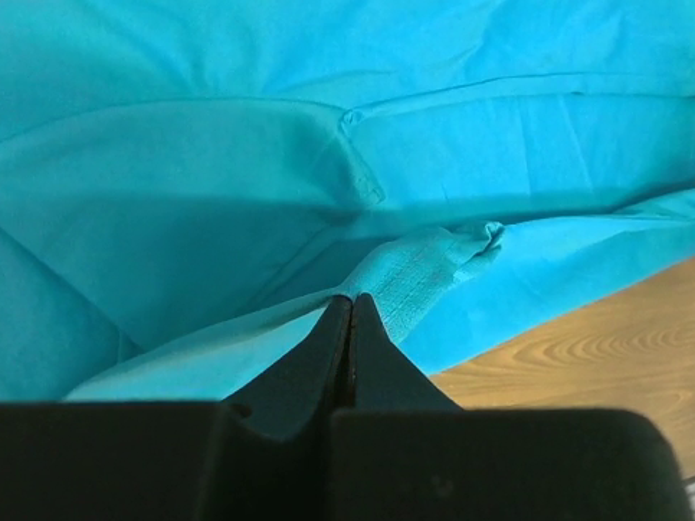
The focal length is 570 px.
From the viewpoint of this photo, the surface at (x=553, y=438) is 1.3 inches away.
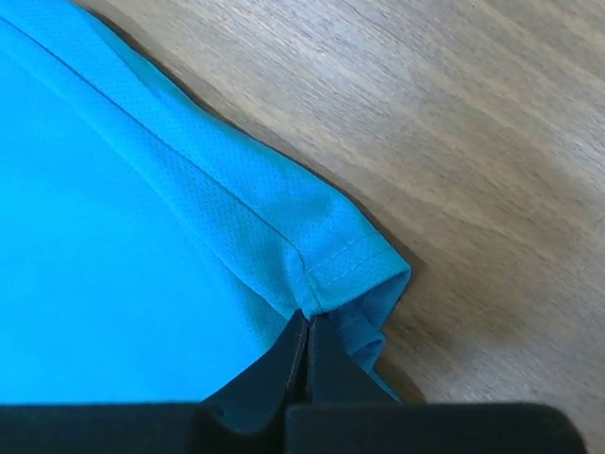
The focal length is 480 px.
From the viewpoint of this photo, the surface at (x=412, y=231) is 5.8 inches away.
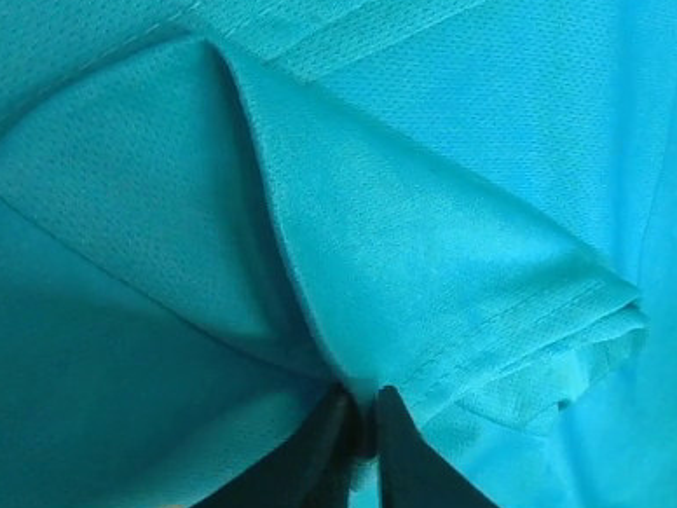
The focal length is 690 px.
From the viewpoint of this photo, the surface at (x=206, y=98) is 4.8 inches away.
